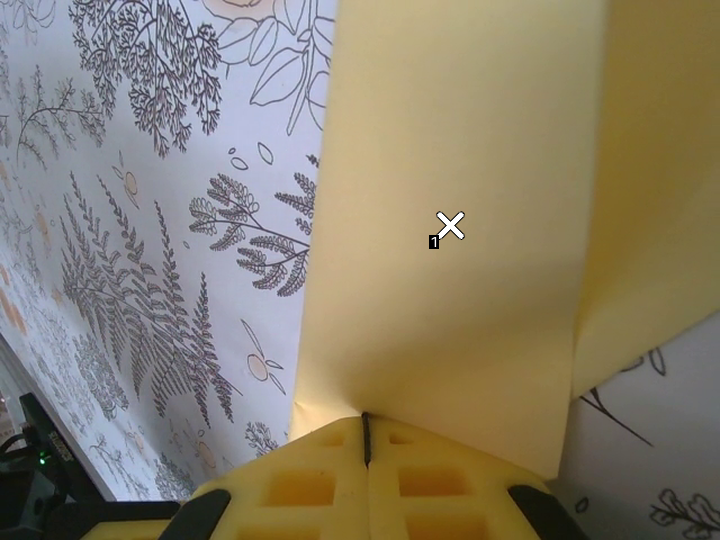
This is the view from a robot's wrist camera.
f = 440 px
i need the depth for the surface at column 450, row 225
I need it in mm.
66mm

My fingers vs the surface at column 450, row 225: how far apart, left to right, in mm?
12mm right

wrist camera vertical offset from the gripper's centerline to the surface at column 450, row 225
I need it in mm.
50mm up

